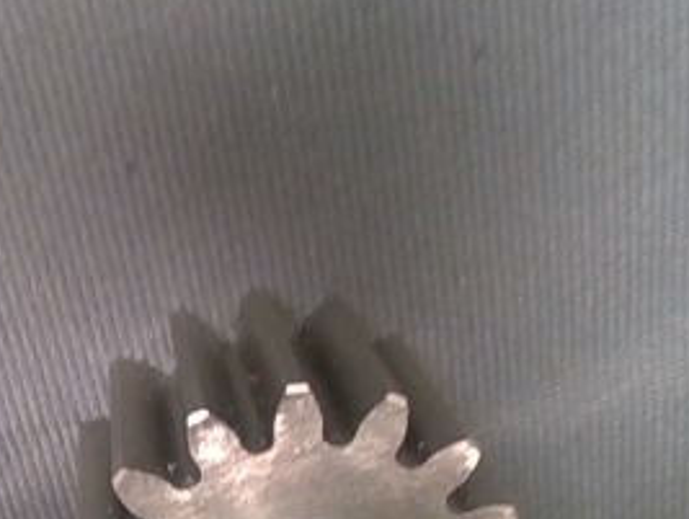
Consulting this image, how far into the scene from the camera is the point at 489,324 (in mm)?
113

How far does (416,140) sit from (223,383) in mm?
32

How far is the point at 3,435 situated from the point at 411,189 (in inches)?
1.97

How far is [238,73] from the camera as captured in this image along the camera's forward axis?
0.098 meters

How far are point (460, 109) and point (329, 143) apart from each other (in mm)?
13

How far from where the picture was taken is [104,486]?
0.288 ft

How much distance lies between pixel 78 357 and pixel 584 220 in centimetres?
5.5

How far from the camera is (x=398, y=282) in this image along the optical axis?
0.109 meters

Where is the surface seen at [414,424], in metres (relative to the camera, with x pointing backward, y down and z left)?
(-0.090, 0.015, -0.006)

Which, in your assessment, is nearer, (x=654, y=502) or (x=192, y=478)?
(x=192, y=478)

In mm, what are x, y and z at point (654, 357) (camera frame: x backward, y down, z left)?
(-119, 11, -34)

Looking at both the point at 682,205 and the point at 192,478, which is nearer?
the point at 192,478

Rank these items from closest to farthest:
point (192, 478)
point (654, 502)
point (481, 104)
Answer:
1. point (192, 478)
2. point (481, 104)
3. point (654, 502)

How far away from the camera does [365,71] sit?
0.331 feet

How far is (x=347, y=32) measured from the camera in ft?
0.326

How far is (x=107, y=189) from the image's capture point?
0.098m

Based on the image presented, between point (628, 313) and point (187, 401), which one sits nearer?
point (187, 401)

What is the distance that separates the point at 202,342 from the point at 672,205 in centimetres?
5.2

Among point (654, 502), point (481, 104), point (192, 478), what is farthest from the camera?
point (654, 502)

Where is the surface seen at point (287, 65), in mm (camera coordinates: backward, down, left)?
(-99, -18, 6)

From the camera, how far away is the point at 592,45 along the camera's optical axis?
0.348ft

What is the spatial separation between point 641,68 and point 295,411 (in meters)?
0.052

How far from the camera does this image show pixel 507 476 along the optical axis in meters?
0.119
